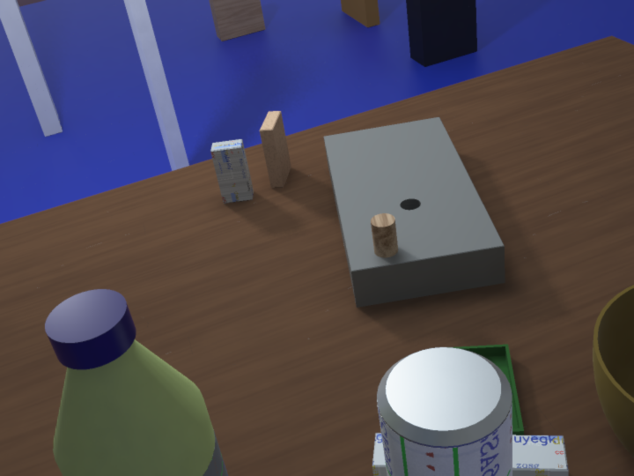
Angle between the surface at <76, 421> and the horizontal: 65 deg
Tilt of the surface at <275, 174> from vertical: 0 deg
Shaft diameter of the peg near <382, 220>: 0.7 in
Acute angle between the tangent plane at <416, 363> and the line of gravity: 90 deg
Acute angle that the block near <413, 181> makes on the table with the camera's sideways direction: 85 deg
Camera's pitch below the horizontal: 34 deg
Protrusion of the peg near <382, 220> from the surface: 1.0 in
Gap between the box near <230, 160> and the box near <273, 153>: 0.6 in
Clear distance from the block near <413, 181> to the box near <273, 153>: 1.4 in
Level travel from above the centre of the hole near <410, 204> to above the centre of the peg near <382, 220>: 2.4 in
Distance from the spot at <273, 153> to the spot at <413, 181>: 5.5 in
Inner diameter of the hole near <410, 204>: 0.6 in
